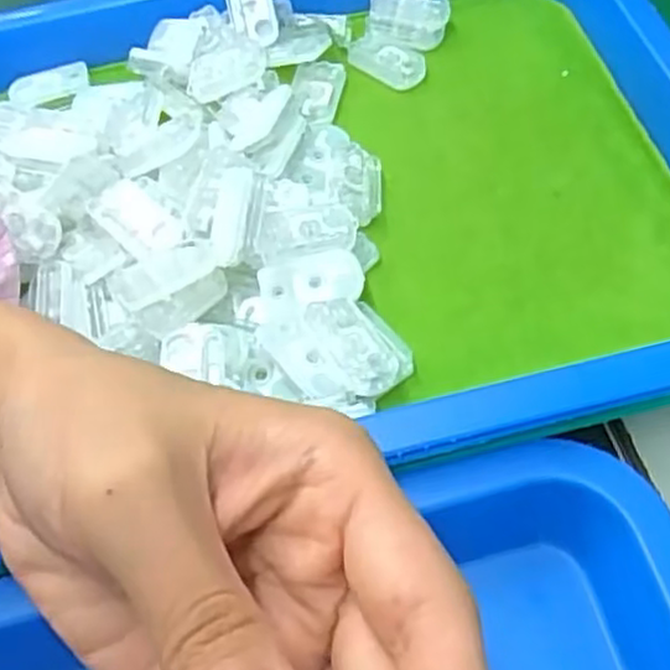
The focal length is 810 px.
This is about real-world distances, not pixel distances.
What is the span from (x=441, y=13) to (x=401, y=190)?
0.10 m

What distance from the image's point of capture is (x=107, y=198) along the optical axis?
316mm

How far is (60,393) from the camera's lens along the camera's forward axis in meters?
0.17

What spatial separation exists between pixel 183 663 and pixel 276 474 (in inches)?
1.42

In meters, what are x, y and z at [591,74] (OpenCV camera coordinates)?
(0.115, -0.117, 0.349)

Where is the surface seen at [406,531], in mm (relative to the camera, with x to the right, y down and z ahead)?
(13, 36, 154)

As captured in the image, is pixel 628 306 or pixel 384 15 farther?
pixel 384 15

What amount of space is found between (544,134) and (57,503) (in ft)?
0.86

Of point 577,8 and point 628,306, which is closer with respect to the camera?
point 628,306

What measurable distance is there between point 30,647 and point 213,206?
15.6 centimetres

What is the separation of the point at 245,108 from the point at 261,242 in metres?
0.07

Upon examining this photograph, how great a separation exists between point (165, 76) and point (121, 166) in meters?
0.05

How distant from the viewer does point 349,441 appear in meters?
0.16

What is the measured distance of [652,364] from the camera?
0.815 feet

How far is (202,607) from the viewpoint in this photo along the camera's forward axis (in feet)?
0.47

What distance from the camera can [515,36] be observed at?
0.37 m

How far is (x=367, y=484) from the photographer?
0.525 ft

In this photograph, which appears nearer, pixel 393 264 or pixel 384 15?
pixel 393 264

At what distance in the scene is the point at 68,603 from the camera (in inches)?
7.20

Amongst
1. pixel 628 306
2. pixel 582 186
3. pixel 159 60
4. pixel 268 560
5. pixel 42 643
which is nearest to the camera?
pixel 268 560

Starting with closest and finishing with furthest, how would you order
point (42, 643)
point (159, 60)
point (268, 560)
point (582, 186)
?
point (268, 560) → point (42, 643) → point (582, 186) → point (159, 60)

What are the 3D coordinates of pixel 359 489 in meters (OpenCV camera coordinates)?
(0.005, 0.029, 0.159)

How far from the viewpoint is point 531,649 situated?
10.13 inches
